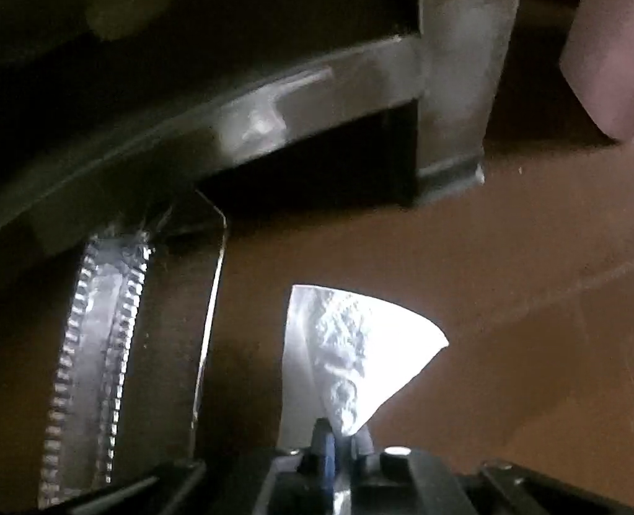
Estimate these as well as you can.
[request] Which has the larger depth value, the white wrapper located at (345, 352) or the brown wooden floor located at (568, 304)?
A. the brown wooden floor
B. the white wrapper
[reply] A
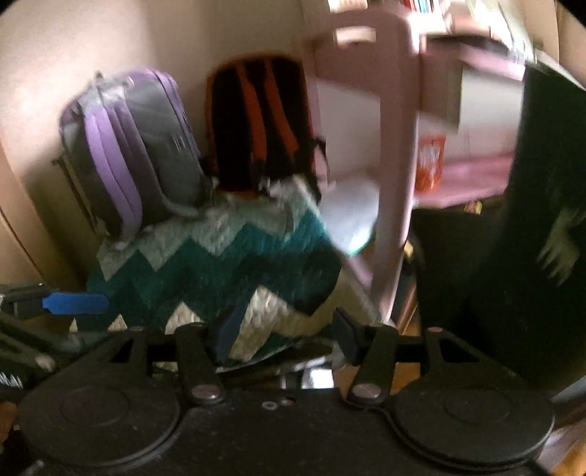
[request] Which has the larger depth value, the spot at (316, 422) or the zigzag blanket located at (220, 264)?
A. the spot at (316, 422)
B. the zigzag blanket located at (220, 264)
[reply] B
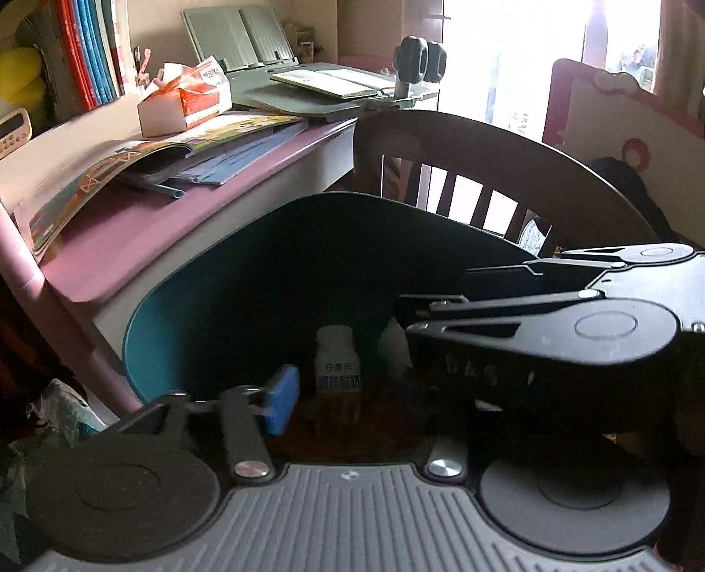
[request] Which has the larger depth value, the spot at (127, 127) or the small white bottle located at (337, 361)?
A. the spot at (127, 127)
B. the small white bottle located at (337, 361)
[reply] A
